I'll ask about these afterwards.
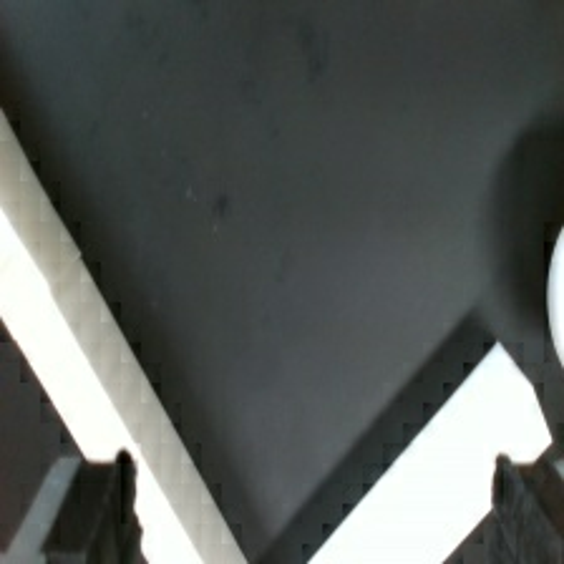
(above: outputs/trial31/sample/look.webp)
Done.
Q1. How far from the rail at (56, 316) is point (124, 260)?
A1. About 3.5 cm

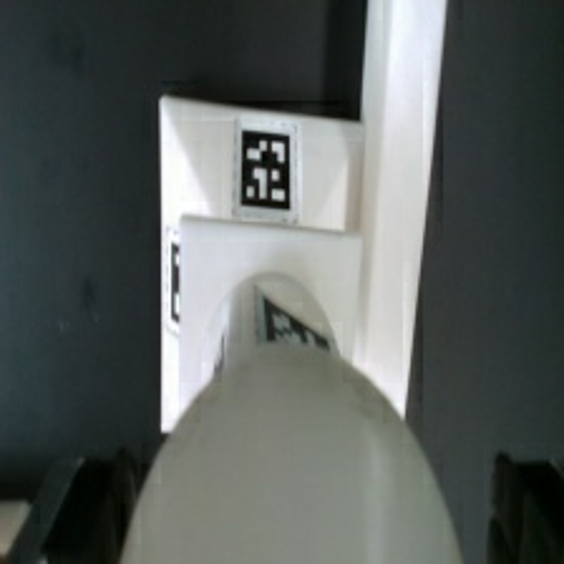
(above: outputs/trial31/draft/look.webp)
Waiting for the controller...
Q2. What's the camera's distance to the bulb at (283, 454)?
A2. About 5.8 cm

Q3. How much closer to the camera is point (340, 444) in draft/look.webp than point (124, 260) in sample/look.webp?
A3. 13.6 cm

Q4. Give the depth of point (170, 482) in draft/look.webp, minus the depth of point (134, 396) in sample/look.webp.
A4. -12.9 cm

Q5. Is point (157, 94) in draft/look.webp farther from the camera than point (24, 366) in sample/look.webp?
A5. No

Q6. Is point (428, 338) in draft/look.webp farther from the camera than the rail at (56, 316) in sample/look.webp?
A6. Yes

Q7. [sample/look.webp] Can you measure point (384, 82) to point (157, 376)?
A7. About 13.9 cm

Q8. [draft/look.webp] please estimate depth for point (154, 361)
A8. About 18.8 cm

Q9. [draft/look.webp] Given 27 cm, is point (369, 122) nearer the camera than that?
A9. Yes

